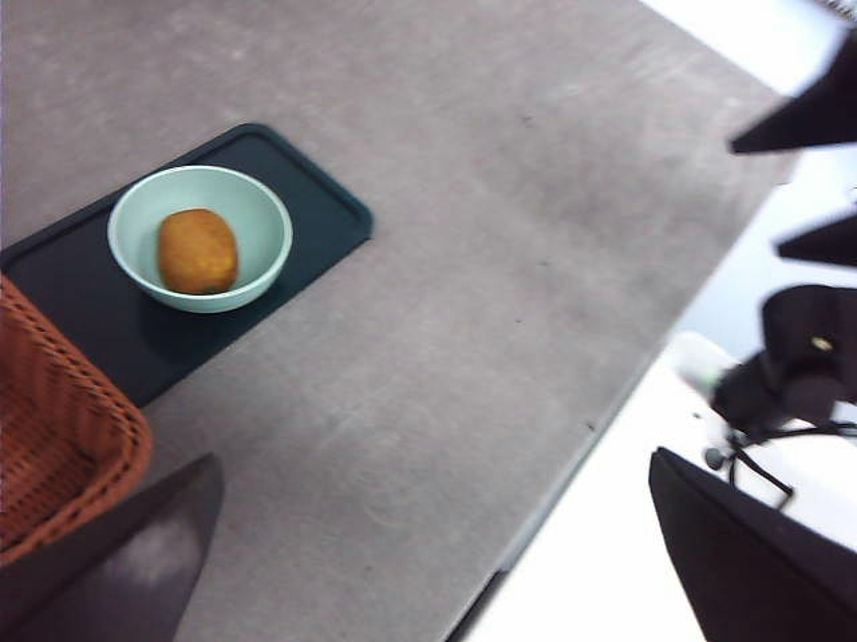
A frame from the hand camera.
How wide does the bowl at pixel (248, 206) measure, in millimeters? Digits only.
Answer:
124
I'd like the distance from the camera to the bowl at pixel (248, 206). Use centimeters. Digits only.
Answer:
48.8
